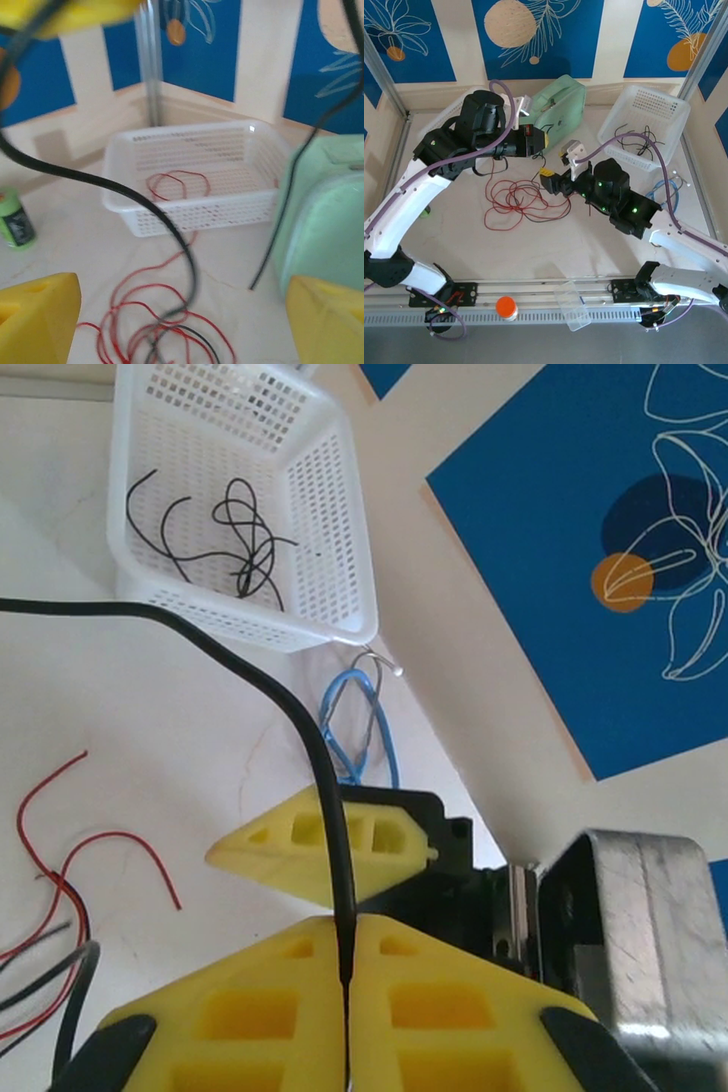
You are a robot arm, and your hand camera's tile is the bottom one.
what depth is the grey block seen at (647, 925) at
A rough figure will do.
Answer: 12 cm
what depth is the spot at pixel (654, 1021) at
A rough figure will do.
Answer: 11 cm
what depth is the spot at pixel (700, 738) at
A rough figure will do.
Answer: 63 cm
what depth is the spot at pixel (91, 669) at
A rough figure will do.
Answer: 50 cm
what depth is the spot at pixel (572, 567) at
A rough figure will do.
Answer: 65 cm
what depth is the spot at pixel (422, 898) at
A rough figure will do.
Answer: 20 cm
